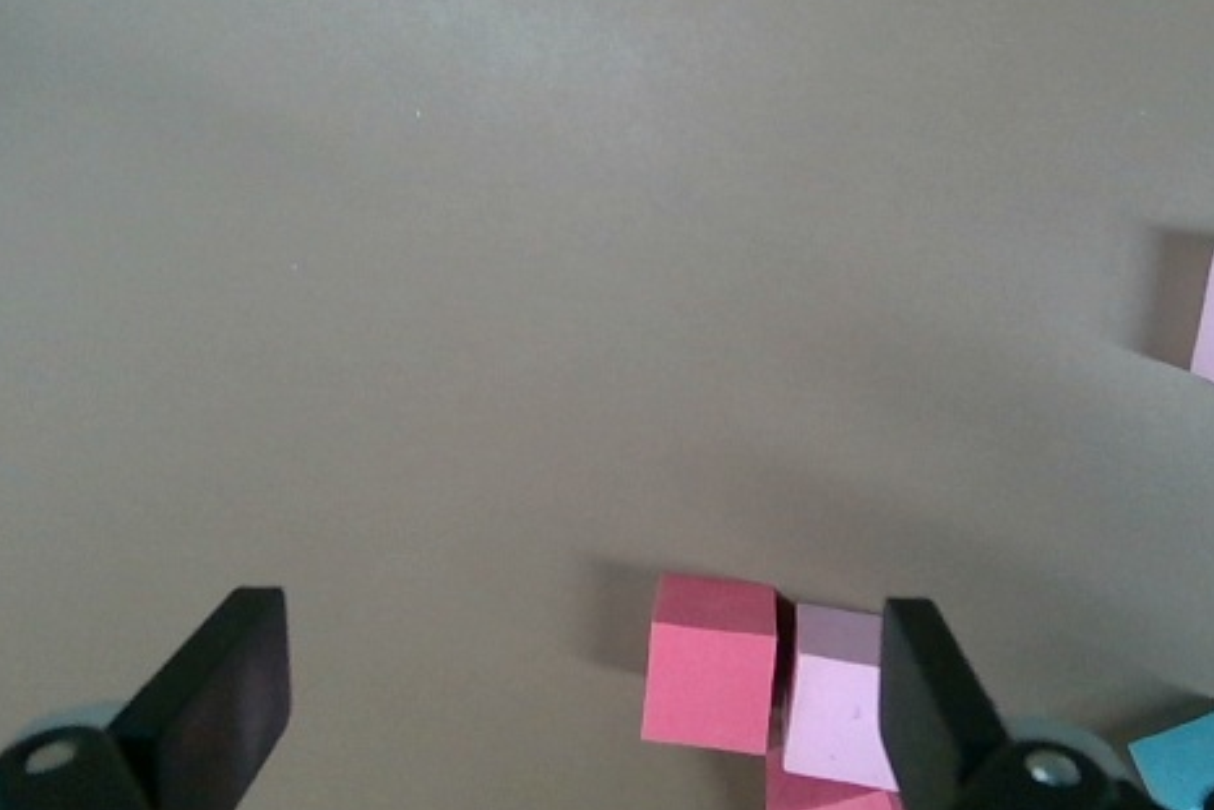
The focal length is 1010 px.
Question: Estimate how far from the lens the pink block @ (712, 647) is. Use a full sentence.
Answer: The distance between the lens and the pink block @ (712, 647) is 18.7 in.

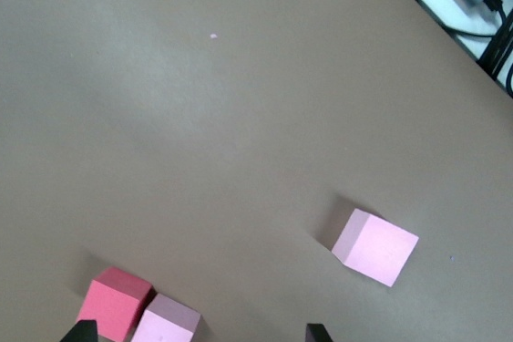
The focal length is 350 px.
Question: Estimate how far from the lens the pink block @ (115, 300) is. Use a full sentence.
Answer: The distance between the lens and the pink block @ (115, 300) is 16.1 in.

